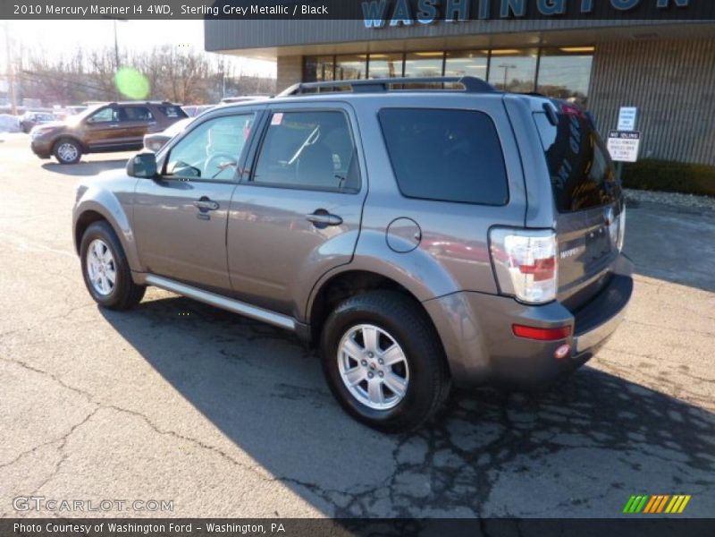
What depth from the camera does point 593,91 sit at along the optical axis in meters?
13.9

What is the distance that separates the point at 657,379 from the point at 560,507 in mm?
1824

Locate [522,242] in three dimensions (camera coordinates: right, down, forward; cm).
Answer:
(78, -12, 256)

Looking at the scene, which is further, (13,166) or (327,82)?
(13,166)

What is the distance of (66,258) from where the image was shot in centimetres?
642

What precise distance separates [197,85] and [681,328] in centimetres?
6276

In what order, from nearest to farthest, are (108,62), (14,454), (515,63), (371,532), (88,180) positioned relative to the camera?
1. (371,532)
2. (14,454)
3. (88,180)
4. (515,63)
5. (108,62)

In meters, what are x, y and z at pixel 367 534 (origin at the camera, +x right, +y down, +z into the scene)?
(0.05, 1.17, 2.38)

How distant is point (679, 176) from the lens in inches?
480

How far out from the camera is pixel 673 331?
15.8 ft

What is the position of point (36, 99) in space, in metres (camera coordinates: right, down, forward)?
(-41.53, -21.77, 70.25)

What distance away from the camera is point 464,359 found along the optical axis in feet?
9.08

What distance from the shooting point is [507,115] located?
8.87 ft

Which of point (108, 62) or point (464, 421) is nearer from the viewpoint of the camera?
point (464, 421)

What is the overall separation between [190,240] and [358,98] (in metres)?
1.64

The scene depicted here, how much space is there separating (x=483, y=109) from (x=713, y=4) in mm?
10280

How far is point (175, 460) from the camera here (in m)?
2.83

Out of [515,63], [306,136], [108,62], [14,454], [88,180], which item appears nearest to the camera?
[14,454]

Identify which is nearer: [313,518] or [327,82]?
[313,518]

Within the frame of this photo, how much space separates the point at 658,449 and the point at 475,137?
2021mm

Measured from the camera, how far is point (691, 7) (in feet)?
33.6

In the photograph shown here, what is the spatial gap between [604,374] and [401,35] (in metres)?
11.9

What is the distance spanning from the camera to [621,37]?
40.6 feet
